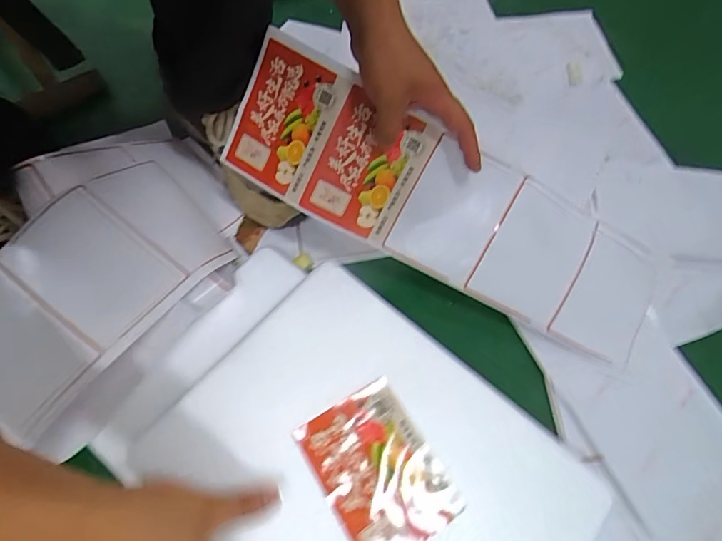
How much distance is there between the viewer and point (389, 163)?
45.8cm

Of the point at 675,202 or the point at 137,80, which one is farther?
the point at 137,80

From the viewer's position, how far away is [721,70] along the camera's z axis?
61.5 centimetres

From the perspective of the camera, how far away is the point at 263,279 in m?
0.49

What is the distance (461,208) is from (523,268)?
97 mm

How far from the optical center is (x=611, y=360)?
48.4 cm

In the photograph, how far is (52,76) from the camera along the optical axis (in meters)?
0.58

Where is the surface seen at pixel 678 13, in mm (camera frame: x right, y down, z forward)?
(509, -411, 727)

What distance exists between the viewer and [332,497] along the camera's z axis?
372 mm

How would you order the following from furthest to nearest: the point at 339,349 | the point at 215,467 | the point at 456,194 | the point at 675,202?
the point at 675,202 > the point at 456,194 > the point at 339,349 > the point at 215,467

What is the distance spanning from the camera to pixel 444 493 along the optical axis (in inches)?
15.02

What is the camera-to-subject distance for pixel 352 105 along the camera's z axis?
16.97 inches

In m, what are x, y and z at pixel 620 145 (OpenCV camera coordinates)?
(0.351, -0.169, 0.614)

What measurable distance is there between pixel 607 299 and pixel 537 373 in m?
0.11

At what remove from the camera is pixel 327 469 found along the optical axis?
1.253 feet

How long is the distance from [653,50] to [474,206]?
1.821 feet

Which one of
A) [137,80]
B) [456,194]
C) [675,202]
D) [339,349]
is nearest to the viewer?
[339,349]

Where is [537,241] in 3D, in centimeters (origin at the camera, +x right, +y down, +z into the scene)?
(18.8, -3.0, 48.2)

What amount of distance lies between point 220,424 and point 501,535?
25.1 centimetres

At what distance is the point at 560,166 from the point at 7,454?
632 millimetres

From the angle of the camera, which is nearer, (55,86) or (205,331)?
(205,331)

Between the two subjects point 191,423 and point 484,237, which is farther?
point 484,237

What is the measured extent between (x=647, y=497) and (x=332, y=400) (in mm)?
307
